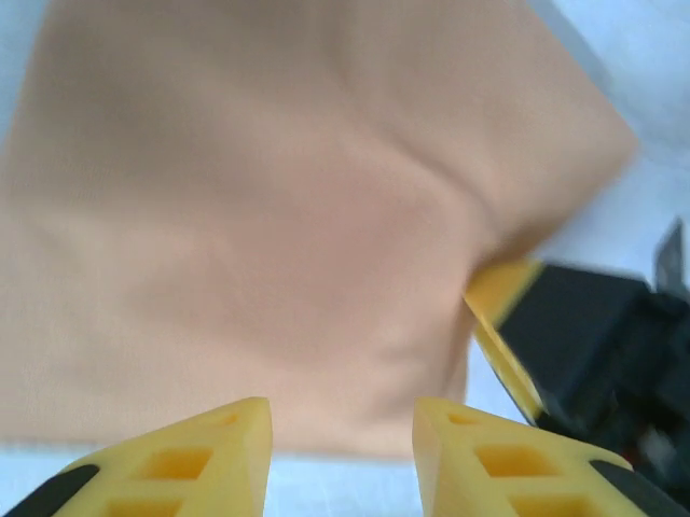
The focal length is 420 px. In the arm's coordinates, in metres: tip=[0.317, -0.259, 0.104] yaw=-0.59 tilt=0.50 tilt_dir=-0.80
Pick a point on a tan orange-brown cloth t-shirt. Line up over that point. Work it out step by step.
Tan orange-brown cloth t-shirt: at (260, 193)
Spot straight below the gripper: (230, 245)
Gap right in the image ≈ 0.013 m
Gap up in the image ≈ 0.018 m
Image right, in the arm's axes = (cos(yaw), sin(yaw)) = (cos(-0.59), sin(-0.59)) = (0.831, -0.556)
Image up, in the arm's axes = (-sin(yaw), cos(yaw)) = (0.556, 0.831)
Move = gap right * image right + gap up * image up = 0.013 * (0.831, -0.556) + 0.018 * (0.556, 0.831) = (0.021, 0.008) m
Goal = tip + move = (0.317, -0.259) + (0.021, 0.008) = (0.338, -0.251) m
Length of the move = sqrt(0.021^2 + 0.008^2) = 0.022 m
Lined up before the move (within 0.02 m)? 0.022 >= 0.02, so no
